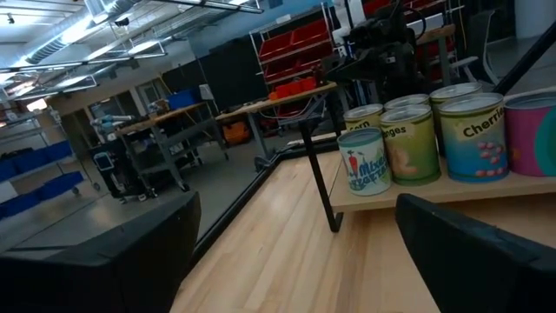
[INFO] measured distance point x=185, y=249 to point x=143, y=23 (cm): 616
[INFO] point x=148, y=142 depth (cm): 407
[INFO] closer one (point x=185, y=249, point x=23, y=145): point x=185, y=249
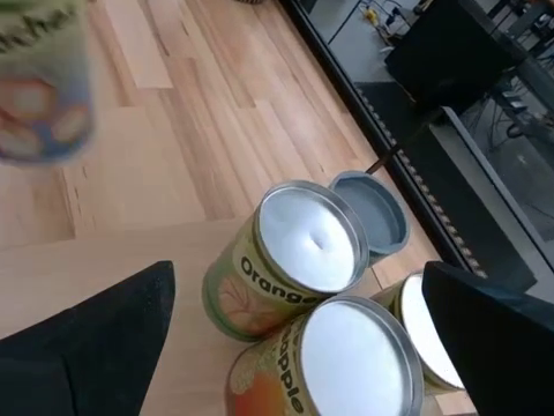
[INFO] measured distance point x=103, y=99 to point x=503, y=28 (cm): 264
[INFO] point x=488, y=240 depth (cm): 207
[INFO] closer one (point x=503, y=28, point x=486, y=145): point x=503, y=28
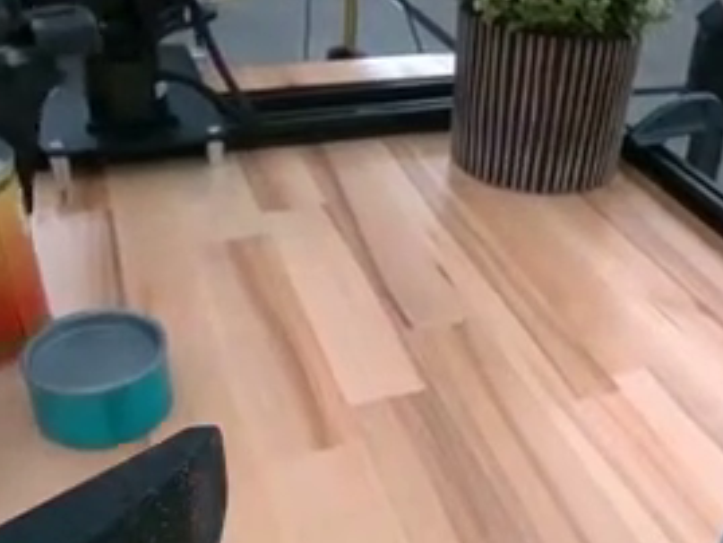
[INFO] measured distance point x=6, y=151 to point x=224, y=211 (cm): 18
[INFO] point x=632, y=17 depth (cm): 56
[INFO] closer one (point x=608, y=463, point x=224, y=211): point x=608, y=463
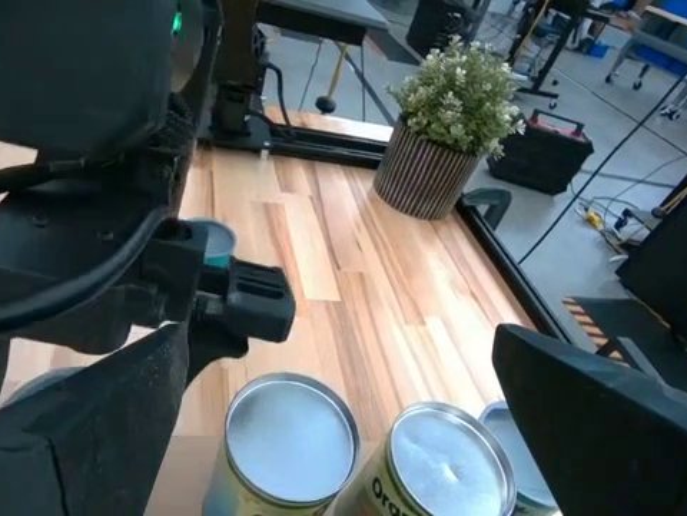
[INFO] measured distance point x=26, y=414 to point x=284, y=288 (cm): 16
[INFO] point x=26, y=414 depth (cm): 6
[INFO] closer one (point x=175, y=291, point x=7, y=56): point x=7, y=56
